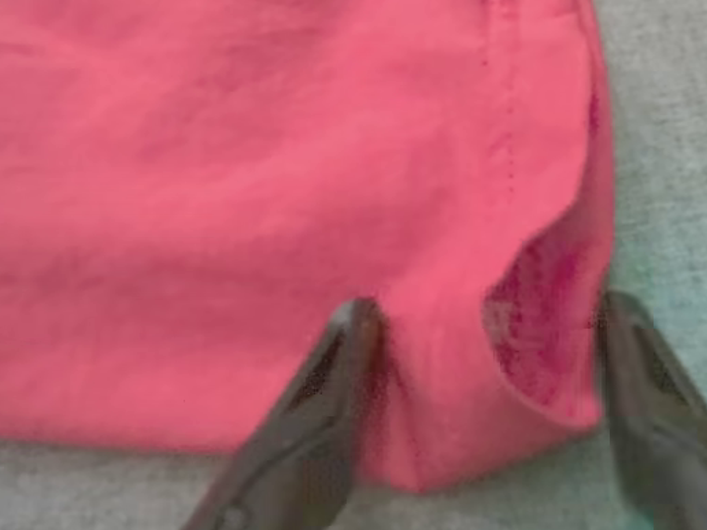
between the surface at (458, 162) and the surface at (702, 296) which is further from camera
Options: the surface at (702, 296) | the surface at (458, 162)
the surface at (458, 162)
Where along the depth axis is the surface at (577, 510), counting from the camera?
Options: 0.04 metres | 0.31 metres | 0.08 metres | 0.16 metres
0.08 metres
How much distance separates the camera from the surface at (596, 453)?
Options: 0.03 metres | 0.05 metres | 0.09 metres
0.09 metres
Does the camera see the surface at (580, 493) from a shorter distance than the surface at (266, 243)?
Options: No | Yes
Yes
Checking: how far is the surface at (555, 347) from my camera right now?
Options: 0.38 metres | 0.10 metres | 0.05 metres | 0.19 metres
0.10 metres
